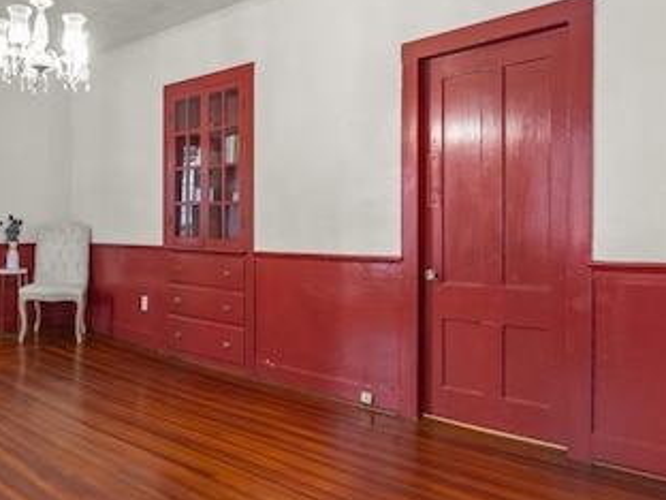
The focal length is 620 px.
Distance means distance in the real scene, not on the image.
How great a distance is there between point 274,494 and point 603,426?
1719 mm

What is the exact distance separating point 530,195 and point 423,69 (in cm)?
102

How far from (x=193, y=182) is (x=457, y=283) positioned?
252 cm

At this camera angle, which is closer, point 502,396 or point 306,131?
point 502,396

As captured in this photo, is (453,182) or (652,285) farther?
(453,182)

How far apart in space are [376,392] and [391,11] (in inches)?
97.7

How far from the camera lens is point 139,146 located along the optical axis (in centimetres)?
582

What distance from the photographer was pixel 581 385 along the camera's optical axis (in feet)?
11.5

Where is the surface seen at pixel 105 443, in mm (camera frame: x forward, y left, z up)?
(3240, 1243, -1057)

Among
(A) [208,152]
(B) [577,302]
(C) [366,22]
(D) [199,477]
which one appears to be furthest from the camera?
(A) [208,152]

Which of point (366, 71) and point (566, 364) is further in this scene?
point (366, 71)

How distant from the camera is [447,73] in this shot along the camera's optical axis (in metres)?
3.98

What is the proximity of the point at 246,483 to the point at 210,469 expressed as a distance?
0.79ft

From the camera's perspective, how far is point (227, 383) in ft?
15.5

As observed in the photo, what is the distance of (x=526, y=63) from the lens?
3.72 metres

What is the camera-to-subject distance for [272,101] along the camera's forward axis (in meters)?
4.74

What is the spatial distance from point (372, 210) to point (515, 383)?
52.2 inches

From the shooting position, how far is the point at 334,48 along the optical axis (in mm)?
4401

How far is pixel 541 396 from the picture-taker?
12.3 feet

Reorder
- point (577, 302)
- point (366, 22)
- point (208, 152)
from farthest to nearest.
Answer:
point (208, 152) > point (366, 22) > point (577, 302)

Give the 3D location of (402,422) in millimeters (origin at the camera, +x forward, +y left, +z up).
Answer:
(4036, -382, -1049)

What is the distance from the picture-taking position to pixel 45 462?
291cm

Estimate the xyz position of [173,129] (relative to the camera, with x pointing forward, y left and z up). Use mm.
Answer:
(5491, 1472, 1113)
